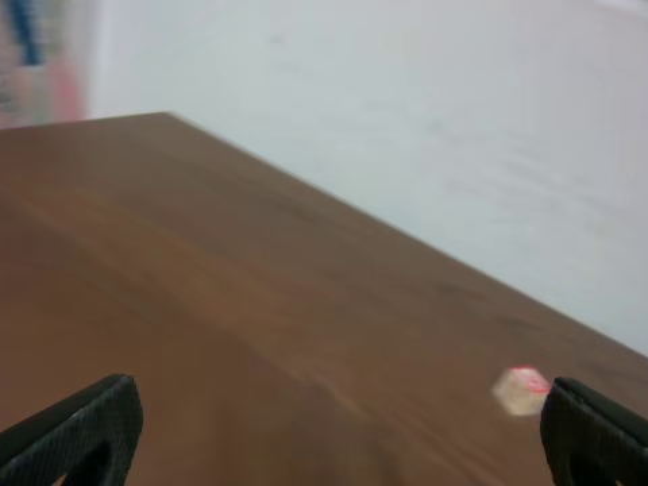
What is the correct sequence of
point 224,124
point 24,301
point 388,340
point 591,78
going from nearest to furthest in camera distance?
point 24,301 → point 388,340 → point 591,78 → point 224,124

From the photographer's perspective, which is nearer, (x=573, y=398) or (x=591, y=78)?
(x=573, y=398)

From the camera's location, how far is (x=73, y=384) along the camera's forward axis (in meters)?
0.28

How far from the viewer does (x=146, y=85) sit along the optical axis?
78.4 cm

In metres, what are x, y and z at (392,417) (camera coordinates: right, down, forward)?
(0.053, 0.134, 0.335)

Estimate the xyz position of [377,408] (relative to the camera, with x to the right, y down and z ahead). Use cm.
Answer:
(4.1, 12.8, 33.8)

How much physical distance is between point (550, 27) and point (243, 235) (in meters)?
0.44

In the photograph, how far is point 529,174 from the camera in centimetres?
57.3

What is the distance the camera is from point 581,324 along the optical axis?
577mm

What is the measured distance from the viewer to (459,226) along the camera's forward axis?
0.63 meters

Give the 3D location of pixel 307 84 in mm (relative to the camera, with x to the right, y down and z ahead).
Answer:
(-25, -239, 661)

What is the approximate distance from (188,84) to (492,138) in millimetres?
501

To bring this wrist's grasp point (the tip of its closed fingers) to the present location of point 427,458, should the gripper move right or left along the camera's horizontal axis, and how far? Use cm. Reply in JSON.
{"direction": "right", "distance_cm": 7.3}

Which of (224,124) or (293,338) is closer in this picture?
(293,338)

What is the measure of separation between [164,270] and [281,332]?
0.12 metres

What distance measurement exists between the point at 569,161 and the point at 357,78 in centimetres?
30.7

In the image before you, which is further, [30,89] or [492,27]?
[30,89]

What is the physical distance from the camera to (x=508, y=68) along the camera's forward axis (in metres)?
0.55

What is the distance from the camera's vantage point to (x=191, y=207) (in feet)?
1.65

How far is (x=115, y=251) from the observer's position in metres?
0.39

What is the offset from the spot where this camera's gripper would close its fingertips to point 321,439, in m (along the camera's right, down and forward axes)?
(-0.003, 0.100, 0.204)

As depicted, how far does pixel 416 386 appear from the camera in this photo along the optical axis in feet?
1.22

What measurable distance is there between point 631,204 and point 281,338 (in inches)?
18.50

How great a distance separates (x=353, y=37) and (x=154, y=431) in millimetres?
550

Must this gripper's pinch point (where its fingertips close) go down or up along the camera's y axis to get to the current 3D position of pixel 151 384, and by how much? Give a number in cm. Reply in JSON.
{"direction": "down", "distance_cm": 6.0}

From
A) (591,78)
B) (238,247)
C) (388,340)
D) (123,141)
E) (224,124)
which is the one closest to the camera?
(388,340)

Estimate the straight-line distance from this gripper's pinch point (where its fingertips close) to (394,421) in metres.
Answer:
0.26
